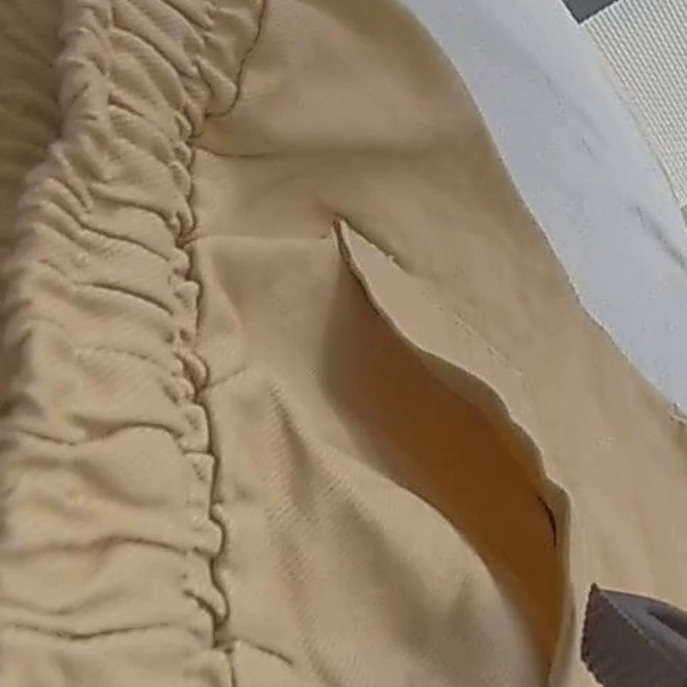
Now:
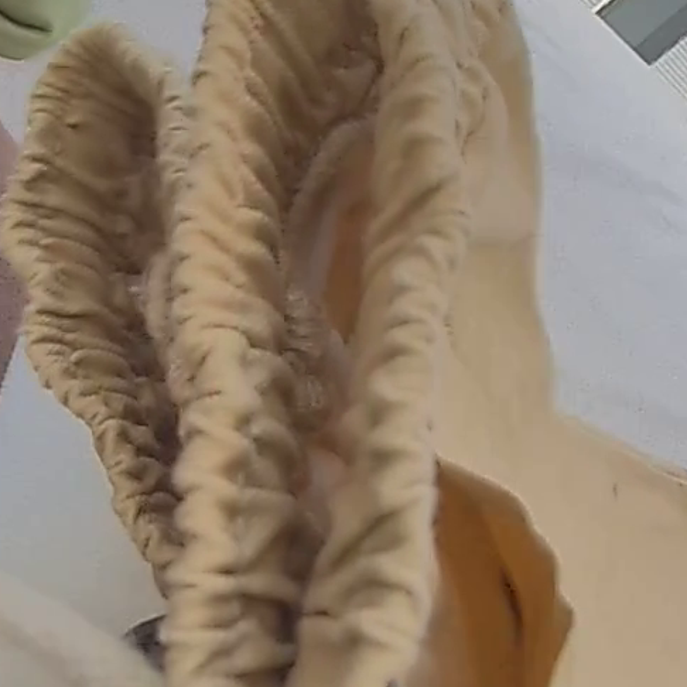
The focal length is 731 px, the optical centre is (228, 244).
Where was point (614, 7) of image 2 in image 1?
out of view
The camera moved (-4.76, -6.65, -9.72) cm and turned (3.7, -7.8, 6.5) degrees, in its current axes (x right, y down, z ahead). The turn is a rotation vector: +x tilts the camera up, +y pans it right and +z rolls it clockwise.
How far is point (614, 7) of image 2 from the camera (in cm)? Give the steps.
In image 1: out of view, so can't triangulate
Depth ≈ 135.9 cm
